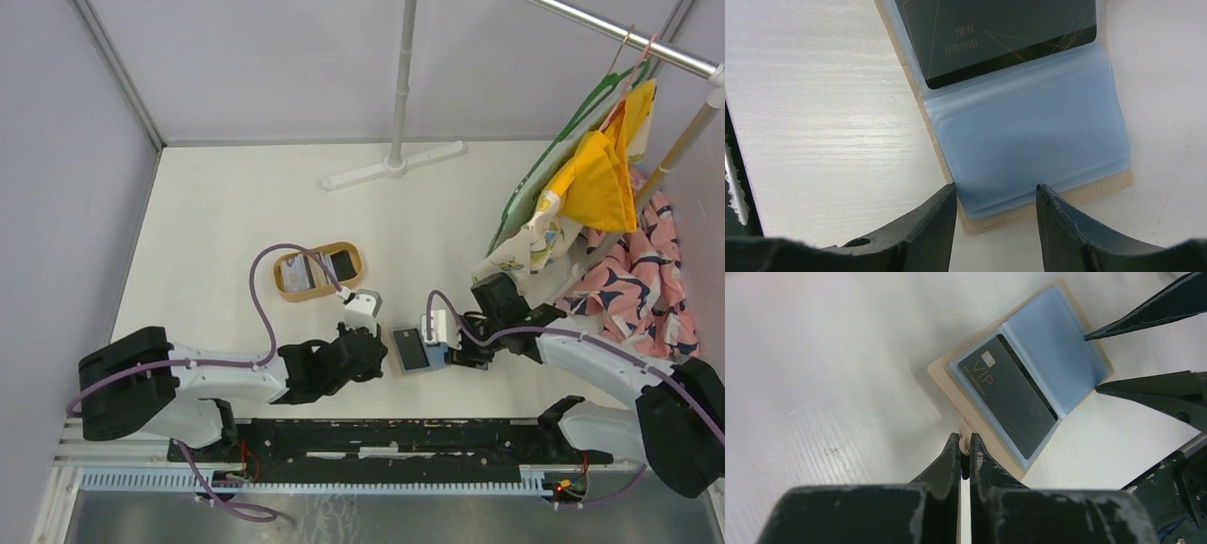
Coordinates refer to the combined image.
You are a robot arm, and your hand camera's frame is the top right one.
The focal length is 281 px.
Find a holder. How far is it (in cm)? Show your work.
Pixel: (1029, 143)
Edge pixels: (928, 118), (1108, 59)
Size in pixels = √((1108 - 928)² + (118 - 59)²) = 189 px
Real size ≈ 9.5 cm
Distance = focal length × real size / size in pixels = 281 × 9.5 / 189 = 14.1 cm
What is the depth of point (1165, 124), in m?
0.17
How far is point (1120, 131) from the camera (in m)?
0.15
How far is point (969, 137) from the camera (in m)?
0.14
